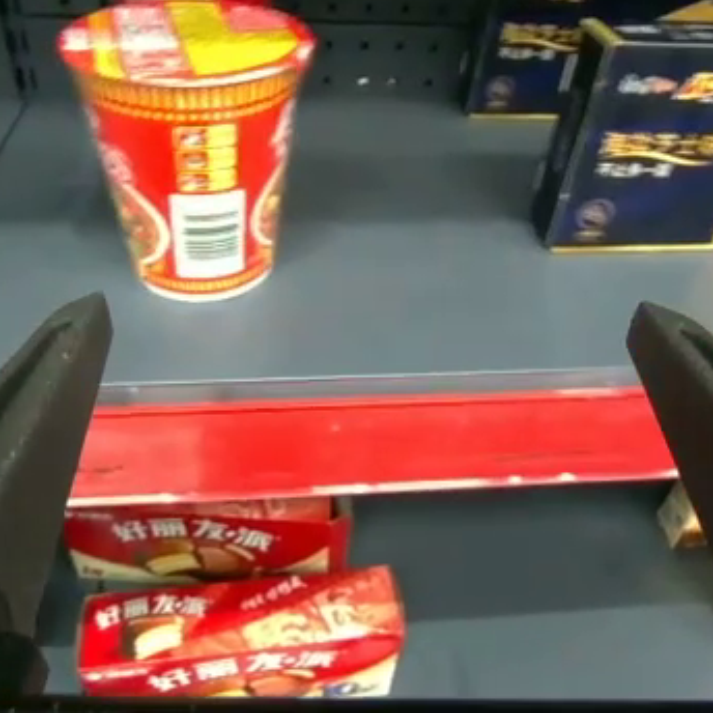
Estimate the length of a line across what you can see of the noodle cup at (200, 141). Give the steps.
Physical size ≈ 7.8 cm
Edge pixels: (89, 120), (286, 158)
Size in the image = √((286 − 89)² + (158 − 120)²) = 201 px
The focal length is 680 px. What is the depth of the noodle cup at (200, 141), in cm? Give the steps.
Distance from the camera = focal length × physical size ÷ size in the image = 680 × 7.8 ÷ 201 = 26.4 cm
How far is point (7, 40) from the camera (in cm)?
44.9
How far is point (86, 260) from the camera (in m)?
0.326
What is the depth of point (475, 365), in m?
0.282
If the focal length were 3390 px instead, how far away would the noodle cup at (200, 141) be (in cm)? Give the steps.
Distance from the camera = focal length × physical size ÷ size in the image = 3390 × 7.8 ÷ 201 = 131.6 cm
